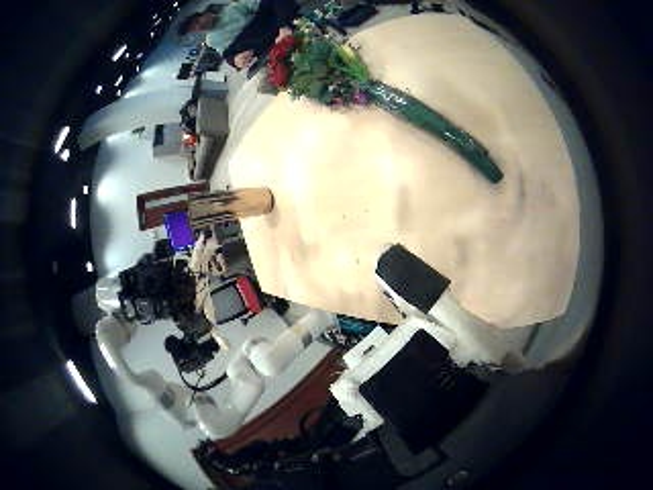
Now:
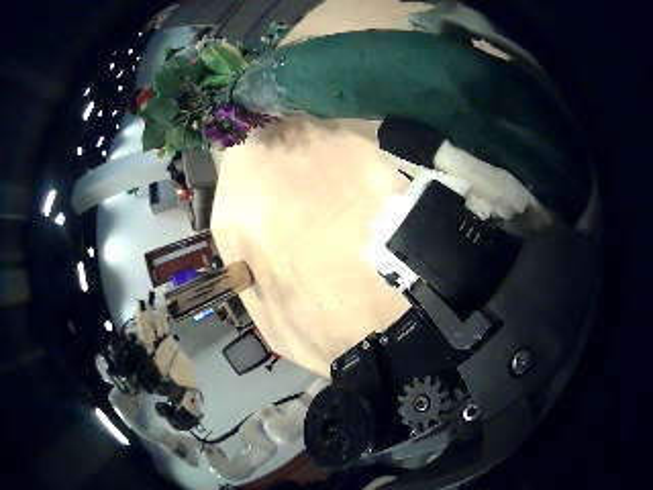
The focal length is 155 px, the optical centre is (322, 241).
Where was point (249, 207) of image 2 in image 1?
[297, 136]
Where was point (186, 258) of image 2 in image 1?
[178, 205]
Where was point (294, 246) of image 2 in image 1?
[337, 165]
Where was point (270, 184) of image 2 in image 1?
[328, 119]
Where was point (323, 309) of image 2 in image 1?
[346, 218]
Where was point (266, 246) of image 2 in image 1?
[305, 167]
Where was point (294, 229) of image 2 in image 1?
[341, 152]
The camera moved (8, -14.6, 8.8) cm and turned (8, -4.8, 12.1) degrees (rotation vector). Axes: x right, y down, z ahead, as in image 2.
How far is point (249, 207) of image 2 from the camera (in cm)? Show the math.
In image 1: (297, 136)
Lens distortion: too large to triangulate
Depth by eye ≈ 34.4 cm
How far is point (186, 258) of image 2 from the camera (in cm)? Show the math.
In image 1: (178, 205)
Lens distortion: too large to triangulate
Depth by eye ≈ 285.9 cm
